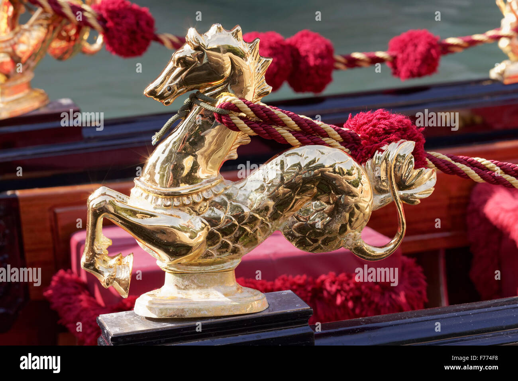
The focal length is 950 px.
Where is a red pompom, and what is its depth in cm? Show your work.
Position in the image: (385, 134)
Opposite edges: (343, 124), (423, 142)
Span in pixels = sqrt((423 - 343)**2 + (142 - 124)**2) = 82 px
Real span ~ 6.2 cm
Distance from the camera = focal length * real span / span in pixels = 950 * 6.2 / 82 = 71.8 cm
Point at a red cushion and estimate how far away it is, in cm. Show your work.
Position in the image: (252, 263)
Opposite edges: (73, 265), (399, 255)
Span in pixels = sqrt((399 - 73)**2 + (265 - 255)**2) = 326 px
Real span ~ 35.8 cm
Distance from the camera = focal length * real span / span in pixels = 950 * 35.8 / 326 = 104.3 cm
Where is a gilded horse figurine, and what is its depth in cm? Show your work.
Position in the image: (247, 206)
Opposite edges: (89, 226), (413, 148)
Span in pixels = sqrt((413 - 89)**2 + (226 - 148)**2) = 333 px
Real span ~ 24.6 cm
Distance from the camera = focal length * real span / span in pixels = 950 * 24.6 / 333 = 70.2 cm
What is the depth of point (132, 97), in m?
1.881
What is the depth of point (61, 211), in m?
1.127
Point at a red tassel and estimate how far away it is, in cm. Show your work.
Position in the image: (414, 54)
Opposite edges: (389, 66), (438, 42)
Span in pixels = sqrt((438 - 389)**2 + (66 - 42)**2) = 55 px
Real span ~ 8.2 cm
Distance from the camera = focal length * real span / span in pixels = 950 * 8.2 / 55 = 141.6 cm
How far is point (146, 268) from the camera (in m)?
0.993
